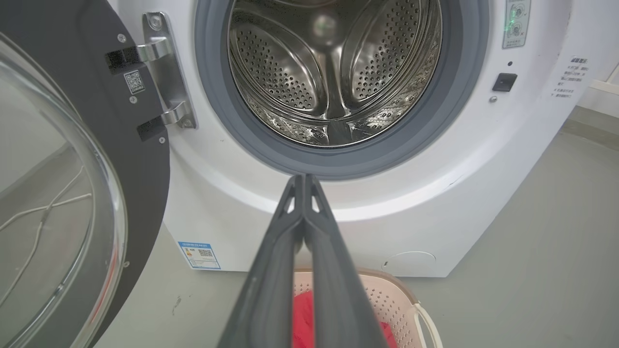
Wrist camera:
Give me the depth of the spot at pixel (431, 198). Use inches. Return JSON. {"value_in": 15.0}
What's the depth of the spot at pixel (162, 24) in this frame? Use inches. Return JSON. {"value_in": 10.0}
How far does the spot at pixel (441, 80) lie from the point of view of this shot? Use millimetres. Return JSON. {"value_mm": 312}
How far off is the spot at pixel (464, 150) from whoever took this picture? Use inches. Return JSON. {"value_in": 13.6}
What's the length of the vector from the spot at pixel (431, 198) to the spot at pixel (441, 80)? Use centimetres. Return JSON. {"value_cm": 18.2}
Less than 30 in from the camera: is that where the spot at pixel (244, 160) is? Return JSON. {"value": true}
